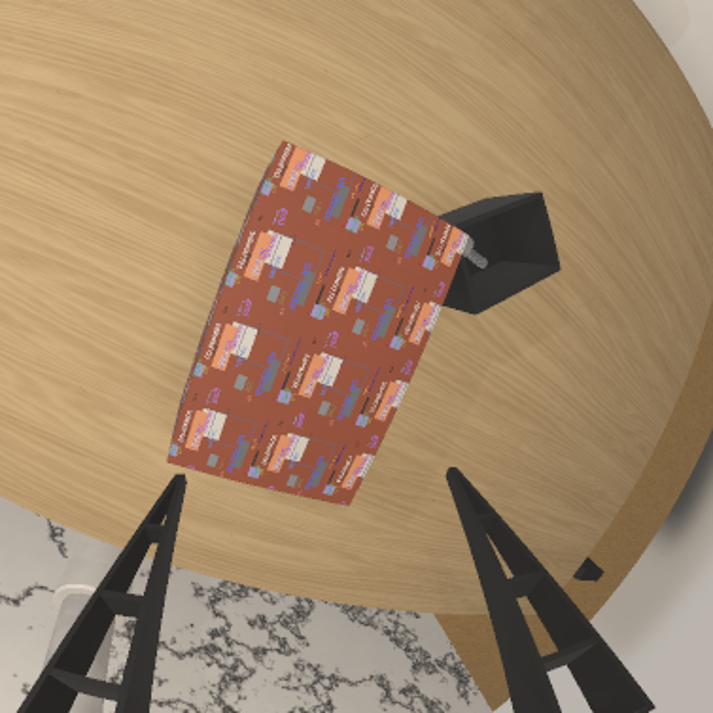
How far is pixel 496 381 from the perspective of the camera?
1.328ft

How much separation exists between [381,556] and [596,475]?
37.8 centimetres

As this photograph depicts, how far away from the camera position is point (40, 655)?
10.69 inches

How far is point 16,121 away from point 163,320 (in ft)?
0.73

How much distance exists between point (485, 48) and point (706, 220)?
575 mm

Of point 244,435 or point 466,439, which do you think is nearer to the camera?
point 244,435

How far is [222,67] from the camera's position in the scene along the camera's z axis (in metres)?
0.24

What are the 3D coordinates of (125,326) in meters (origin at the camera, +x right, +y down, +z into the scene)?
(-0.179, -0.025, 0.271)

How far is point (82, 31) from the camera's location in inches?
7.46

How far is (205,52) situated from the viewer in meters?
0.23

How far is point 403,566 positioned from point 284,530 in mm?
172

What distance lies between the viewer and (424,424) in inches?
15.22

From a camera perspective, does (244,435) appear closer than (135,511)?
Yes

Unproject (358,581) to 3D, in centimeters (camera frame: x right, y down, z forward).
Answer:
(1.0, 26.8, 42.1)

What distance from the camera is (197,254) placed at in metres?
0.28

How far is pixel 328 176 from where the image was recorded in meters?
0.20

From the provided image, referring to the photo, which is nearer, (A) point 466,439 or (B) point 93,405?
(B) point 93,405
